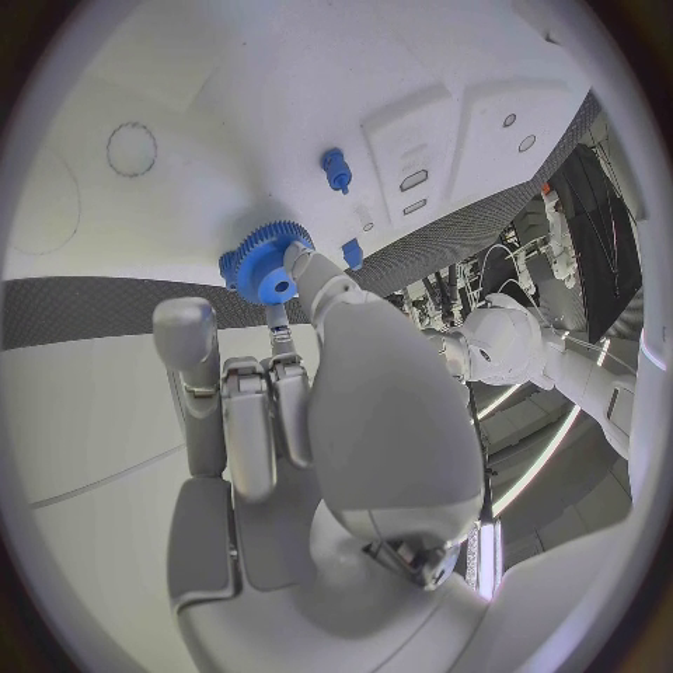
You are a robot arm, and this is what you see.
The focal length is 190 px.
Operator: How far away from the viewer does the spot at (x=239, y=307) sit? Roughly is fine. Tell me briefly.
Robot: Its depth is about 250 mm.
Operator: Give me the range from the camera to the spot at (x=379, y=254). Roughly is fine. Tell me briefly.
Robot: Maybe 275 mm.
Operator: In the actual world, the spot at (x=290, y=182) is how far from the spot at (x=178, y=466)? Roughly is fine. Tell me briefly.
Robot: roughly 964 mm
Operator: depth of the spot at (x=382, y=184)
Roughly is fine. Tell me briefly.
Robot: I'd estimate 119 mm.
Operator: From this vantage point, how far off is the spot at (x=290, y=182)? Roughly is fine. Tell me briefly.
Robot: It's roughly 101 mm from the lens.
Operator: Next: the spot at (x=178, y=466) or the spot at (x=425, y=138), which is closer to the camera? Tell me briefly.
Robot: I'd say the spot at (x=425, y=138).
